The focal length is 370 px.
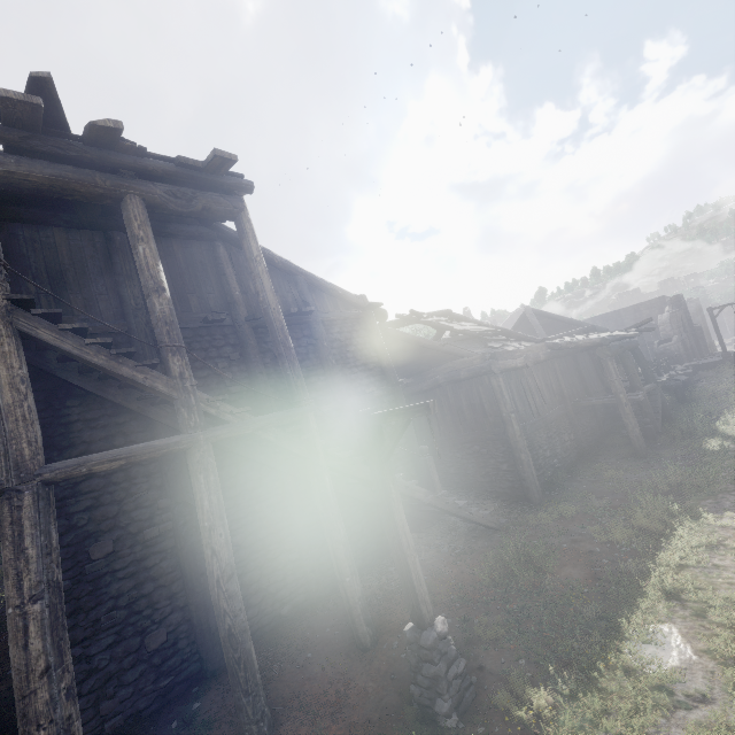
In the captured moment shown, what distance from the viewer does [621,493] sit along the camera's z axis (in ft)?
39.1

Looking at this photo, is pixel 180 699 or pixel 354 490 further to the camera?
pixel 354 490

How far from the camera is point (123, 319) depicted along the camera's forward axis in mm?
8344

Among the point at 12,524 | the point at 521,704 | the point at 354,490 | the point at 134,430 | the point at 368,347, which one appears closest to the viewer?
the point at 12,524

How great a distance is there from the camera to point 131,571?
23.7 feet

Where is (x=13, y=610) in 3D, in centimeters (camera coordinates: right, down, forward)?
(-448, 307, 465)

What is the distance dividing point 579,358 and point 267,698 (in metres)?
18.6

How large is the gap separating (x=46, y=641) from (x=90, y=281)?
6.70 meters

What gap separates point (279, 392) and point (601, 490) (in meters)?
11.1

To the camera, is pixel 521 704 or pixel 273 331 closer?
pixel 521 704

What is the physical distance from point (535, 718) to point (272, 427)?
6.17m

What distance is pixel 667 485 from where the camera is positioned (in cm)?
1159

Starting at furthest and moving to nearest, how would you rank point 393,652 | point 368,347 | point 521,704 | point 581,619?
point 368,347, point 393,652, point 581,619, point 521,704

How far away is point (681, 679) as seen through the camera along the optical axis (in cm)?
510

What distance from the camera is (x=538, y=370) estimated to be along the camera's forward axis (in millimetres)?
15758

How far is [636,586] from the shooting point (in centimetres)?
721

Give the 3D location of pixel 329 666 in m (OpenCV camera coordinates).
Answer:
(-0.76, 5.91, 7.27)

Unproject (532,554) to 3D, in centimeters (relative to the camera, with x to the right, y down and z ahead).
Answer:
(404, 457, 900)

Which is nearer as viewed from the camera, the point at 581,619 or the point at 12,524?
the point at 12,524

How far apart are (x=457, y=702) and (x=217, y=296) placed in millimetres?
9860

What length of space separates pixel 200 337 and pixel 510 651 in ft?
30.9

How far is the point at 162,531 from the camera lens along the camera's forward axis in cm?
766

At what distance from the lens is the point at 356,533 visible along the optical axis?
1060 cm
